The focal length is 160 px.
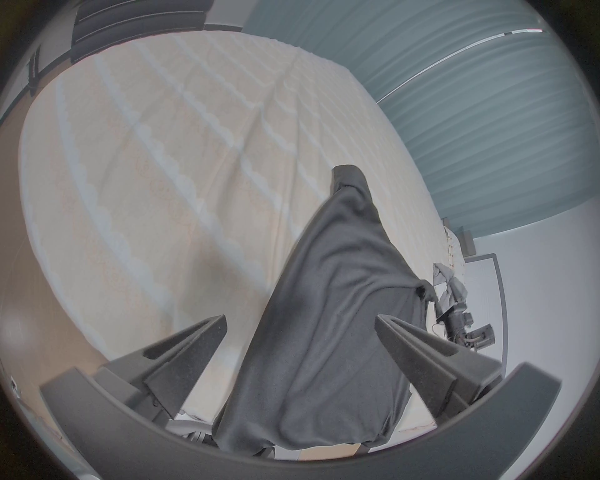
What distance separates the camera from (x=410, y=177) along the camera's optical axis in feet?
2.194

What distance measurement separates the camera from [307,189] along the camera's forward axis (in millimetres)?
213

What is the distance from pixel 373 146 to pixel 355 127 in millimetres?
86

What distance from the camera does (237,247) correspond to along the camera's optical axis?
14.5 cm

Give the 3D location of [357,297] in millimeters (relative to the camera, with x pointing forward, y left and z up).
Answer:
(219, -85, -83)

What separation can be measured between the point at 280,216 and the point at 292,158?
9.0 centimetres

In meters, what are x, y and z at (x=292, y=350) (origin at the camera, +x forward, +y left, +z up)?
(0.140, 0.006, -0.109)

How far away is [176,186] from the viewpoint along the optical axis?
12.0 cm

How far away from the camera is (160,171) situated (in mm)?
112

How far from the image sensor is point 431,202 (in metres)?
0.968

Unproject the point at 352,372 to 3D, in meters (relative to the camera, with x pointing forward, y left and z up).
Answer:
(0.184, -0.077, -0.190)

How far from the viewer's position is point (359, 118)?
1.466 feet

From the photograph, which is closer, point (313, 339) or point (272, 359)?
point (272, 359)

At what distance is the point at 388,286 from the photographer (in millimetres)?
283

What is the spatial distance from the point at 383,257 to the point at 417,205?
50.0cm

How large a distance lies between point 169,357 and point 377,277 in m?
0.292

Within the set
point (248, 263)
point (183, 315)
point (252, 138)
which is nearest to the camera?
point (183, 315)

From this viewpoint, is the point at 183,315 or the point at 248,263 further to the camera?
the point at 248,263

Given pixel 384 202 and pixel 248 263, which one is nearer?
pixel 248 263

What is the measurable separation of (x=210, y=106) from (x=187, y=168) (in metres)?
0.100

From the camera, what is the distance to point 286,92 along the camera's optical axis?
0.243 meters

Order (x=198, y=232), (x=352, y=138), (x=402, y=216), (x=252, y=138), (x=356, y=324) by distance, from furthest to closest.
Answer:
(x=402, y=216) > (x=352, y=138) > (x=356, y=324) > (x=252, y=138) > (x=198, y=232)

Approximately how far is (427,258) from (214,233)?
2.357 feet
